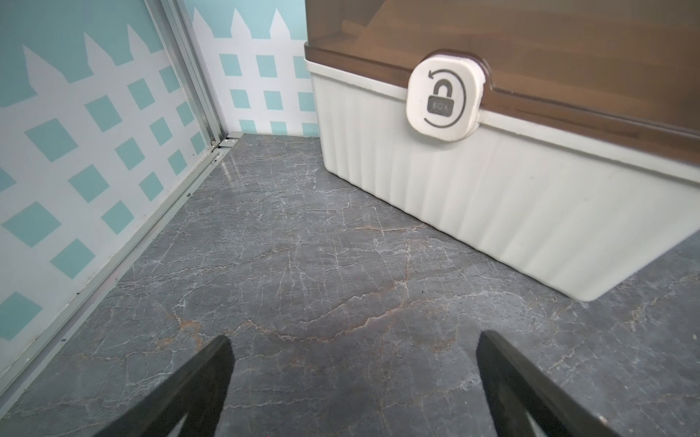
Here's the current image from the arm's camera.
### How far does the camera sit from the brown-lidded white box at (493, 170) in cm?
The distance from the camera to the brown-lidded white box at (493, 170) comes out to 18.2 centimetres.

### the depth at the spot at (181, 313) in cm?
The camera is separated from the spot at (181, 313) by 20.6 centimetres.

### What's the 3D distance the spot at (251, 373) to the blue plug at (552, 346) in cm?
I don't see any blue plug in this image.

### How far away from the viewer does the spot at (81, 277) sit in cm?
The camera sees the spot at (81, 277) at a depth of 27.3 centimetres.

